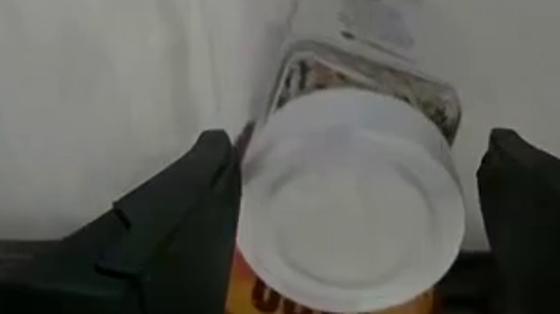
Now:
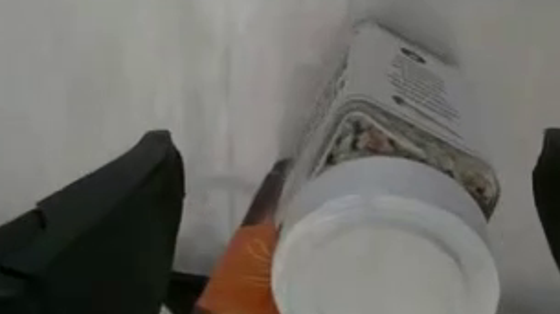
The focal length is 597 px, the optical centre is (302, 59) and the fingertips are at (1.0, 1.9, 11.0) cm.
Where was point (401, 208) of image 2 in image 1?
[357, 142]
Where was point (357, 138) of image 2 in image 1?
[304, 77]
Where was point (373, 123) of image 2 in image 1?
[320, 61]
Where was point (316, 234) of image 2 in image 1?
[275, 176]
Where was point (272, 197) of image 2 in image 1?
[243, 150]
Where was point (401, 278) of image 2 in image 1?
[364, 212]
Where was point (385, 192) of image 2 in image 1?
[340, 128]
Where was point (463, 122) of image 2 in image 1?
[418, 48]
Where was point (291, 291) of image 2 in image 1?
[256, 238]
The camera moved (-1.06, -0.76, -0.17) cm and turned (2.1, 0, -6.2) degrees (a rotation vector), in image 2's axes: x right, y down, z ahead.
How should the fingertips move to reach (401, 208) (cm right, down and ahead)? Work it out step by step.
Match in image 1: (357, 142)
Lens distortion: small
Without the rotation = (357, 142) rotated by (-2.1, 0, 6.2) degrees = (347, 170)
Disparity in x = 347 − 401 = -54 px
Pixels from centre = 347 − 302 = 45 px
Depth = (focal length × move right − pixels from centre × move ahead) ÷ disparity = (597 × (-1.06) − 45 × (-0.17)) ÷ (-54) = (-632.82 − (-7.65)) ÷ (-54) = -625.17 ÷ (-54) = 11.6 cm
Right of the camera = (x − centre x) × depth ÷ focal length = (401 − 302) × 11.6 ÷ 597 = 1.9 cm
Down from the camera = (y − centre y) × depth ÷ focal length = (208 − 59) × 11.6 ÷ 597 = 2.9 cm
Offset = (right, down, depth) − fingertips = (1.9, 2.9, 11.6) − (1.0, 1.9, 11.0) = (0.9, 1.0, 0.6) cm
Would closing now pinch that exact spot? maybe
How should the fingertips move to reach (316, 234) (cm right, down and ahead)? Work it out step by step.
Match in image 1: (275, 176)
Lens distortion: small
Without the rotation = (275, 176) rotated by (-2.1, 0, 6.2) degrees = (261, 195)
Disparity in x = 261 − 316 = -55 px
Pixels from centre = 261 − 302 = -41 px
Depth = (focal length × move right − pixels from centre × move ahead) ÷ disparity = (597 × (-1.06) − (-41) × (-0.17)) ÷ (-55) = (-632.82 − 6.97) ÷ (-55) = -639.79 ÷ (-55) = 11.6 cm
Right of the camera = (x − centre x) × depth ÷ focal length = (316 − 302) × 11.6 ÷ 597 = 0.3 cm
Down from the camera = (y − centre y) × depth ÷ focal length = (234 − 59) × 11.6 ÷ 597 = 3.4 cm
Offset = (right, down, depth) − fingertips = (0.3, 3.4, 11.6) − (1.0, 1.9, 11.0) = (-0.7, 1.5, 0.6) cm
Would closing now pinch that exact spot? maybe
